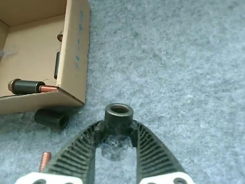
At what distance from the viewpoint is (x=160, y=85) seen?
189 millimetres

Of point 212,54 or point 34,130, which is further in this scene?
point 34,130

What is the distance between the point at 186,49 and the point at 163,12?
0.206ft

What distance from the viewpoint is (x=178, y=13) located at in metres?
0.215

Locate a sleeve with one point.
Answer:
(119, 112)

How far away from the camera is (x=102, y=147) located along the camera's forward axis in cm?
10.9

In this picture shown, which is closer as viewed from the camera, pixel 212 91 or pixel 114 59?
pixel 212 91

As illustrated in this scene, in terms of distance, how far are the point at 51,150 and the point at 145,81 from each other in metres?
0.131

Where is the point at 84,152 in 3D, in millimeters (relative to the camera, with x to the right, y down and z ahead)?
(-22, 31, 89)

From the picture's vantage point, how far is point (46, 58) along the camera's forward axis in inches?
9.54

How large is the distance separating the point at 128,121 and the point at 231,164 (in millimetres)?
110

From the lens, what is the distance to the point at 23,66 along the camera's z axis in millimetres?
248

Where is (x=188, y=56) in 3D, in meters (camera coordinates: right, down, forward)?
(0.069, -0.039, 0.192)

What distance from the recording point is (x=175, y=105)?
0.177 meters

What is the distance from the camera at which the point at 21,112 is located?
0.221 m

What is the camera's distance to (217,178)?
5.83 inches

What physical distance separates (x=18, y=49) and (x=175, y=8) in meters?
0.233

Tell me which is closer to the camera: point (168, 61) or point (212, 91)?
point (212, 91)
